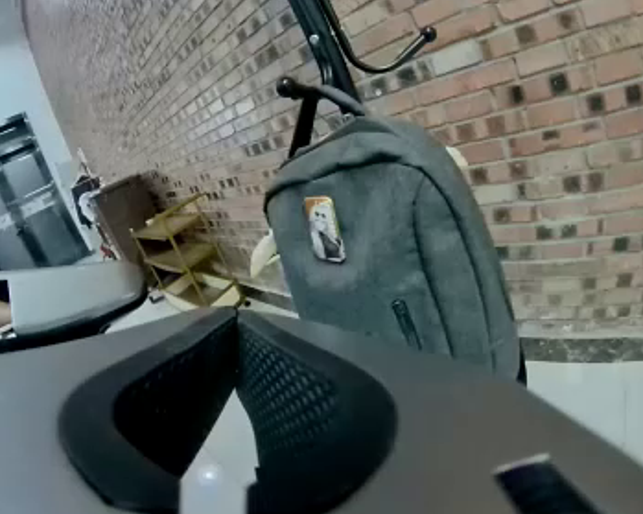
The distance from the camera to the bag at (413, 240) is 253 mm.
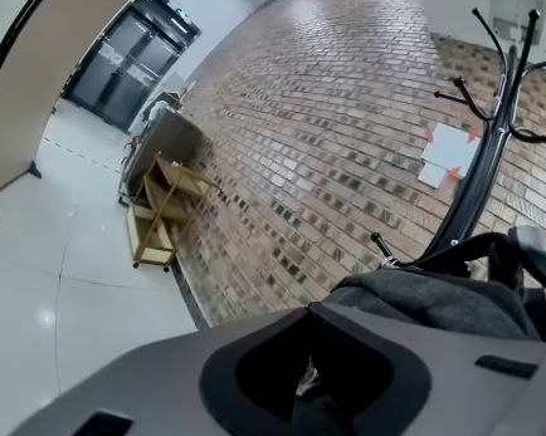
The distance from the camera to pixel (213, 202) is 1382 mm.
